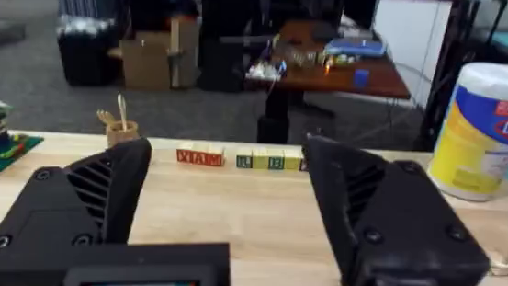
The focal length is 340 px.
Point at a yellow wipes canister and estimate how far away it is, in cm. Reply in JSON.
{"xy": [482, 133], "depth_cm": 51.4}
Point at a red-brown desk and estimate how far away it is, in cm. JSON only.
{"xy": [325, 79], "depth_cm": 145.2}
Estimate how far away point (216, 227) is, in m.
0.504
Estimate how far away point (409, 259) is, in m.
0.098
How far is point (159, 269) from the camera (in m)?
0.091
